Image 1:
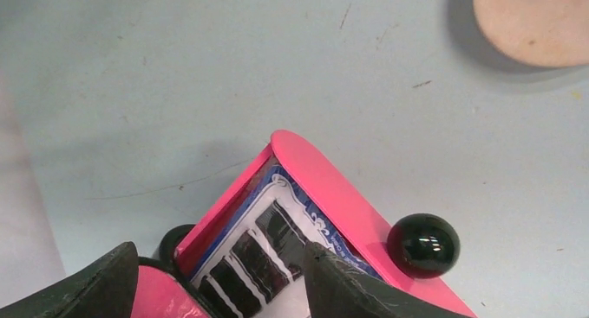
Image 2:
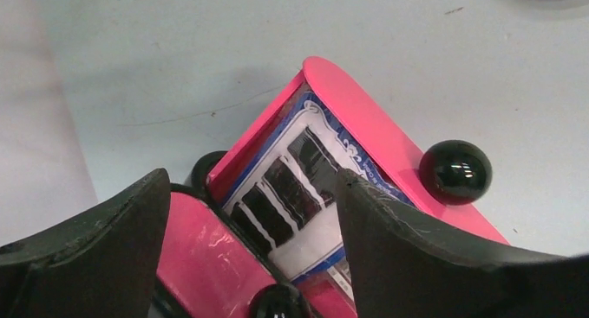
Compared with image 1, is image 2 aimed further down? Yes.
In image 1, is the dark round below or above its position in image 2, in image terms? Below.
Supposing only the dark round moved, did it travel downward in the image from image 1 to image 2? No.
